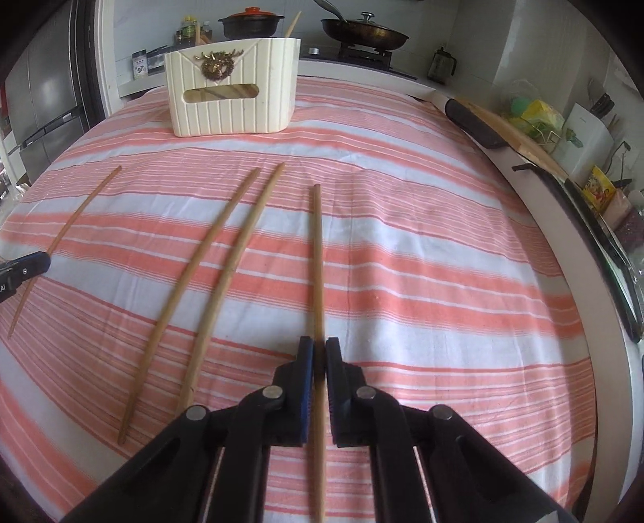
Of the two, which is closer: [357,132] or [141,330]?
[141,330]

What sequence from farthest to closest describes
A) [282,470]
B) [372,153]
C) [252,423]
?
[372,153] → [282,470] → [252,423]

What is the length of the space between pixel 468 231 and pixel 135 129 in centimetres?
49.3

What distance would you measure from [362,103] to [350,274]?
0.404 m

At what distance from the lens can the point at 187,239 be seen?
156mm

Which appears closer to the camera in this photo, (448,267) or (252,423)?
(252,423)

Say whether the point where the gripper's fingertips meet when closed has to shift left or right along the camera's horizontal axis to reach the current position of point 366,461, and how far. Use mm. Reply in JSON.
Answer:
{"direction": "right", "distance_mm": 22}

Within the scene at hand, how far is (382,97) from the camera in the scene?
45.1cm

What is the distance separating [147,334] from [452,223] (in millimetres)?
251

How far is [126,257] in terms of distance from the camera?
0.140m

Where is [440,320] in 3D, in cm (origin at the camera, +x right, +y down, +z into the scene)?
(7.9, 2.7, 14.4)

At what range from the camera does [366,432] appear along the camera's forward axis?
0.204ft

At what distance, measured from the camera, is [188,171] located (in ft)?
0.663

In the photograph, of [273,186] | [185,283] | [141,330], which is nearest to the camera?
[141,330]

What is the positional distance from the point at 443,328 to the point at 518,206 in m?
0.271

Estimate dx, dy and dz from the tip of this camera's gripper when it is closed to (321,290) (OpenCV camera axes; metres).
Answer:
(0.001, -0.029, 0.017)

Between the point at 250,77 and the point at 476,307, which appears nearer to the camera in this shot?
the point at 476,307

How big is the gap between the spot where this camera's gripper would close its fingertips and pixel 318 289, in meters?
0.034

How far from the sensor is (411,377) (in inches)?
4.74

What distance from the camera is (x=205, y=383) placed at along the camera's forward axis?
0.351 feet

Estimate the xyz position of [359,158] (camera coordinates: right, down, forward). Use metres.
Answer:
(0.044, -0.128, 0.241)

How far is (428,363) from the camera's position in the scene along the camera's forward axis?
0.416ft

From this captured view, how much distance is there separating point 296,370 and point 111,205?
0.235 metres

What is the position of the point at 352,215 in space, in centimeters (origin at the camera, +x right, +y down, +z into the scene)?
(2.7, -4.9, 18.6)

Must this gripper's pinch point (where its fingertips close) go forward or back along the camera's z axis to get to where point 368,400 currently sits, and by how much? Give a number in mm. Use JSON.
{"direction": "back", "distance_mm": 59}

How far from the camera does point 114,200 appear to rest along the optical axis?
0.173 metres

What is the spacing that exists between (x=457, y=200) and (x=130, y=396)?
31.9 centimetres
